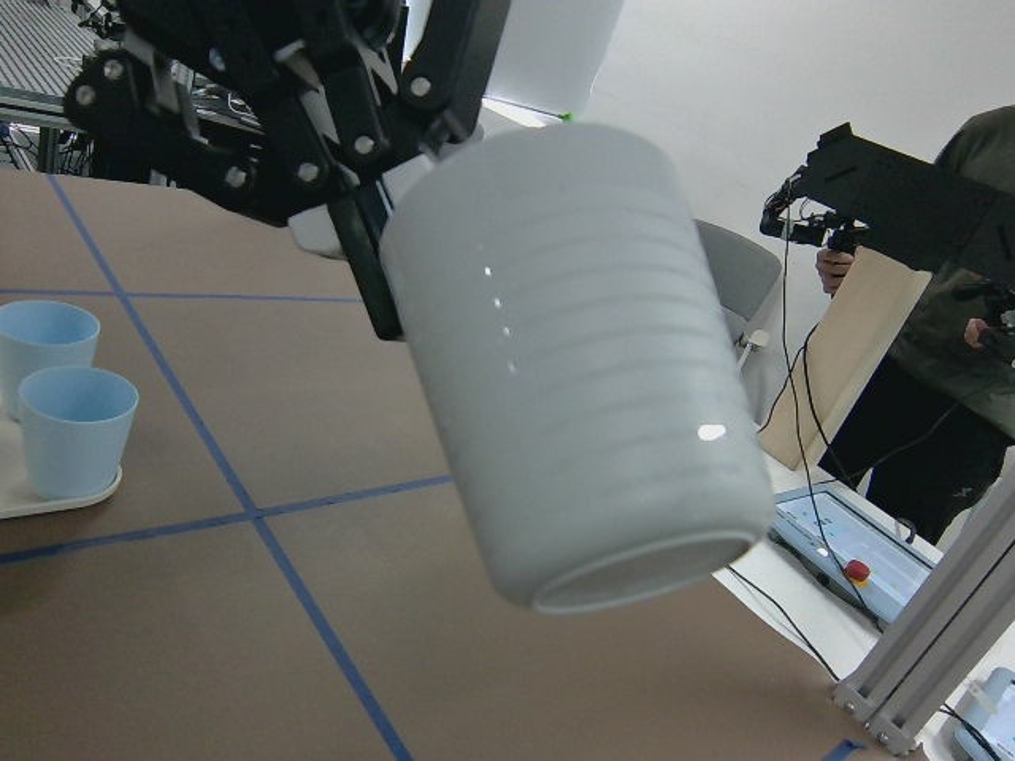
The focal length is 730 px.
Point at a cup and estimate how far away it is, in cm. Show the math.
Pixel: (75, 408)
Endpoints: (78, 367), (78, 497)
Span in the image = 497 - 367 = 130 px
True span ≈ 9.8 cm
Distance = focal length · true span / span in the image = 730 · 9.8 / 130 = 55.0 cm
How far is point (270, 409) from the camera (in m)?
0.748
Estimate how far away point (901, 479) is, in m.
1.549
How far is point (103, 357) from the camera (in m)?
0.733
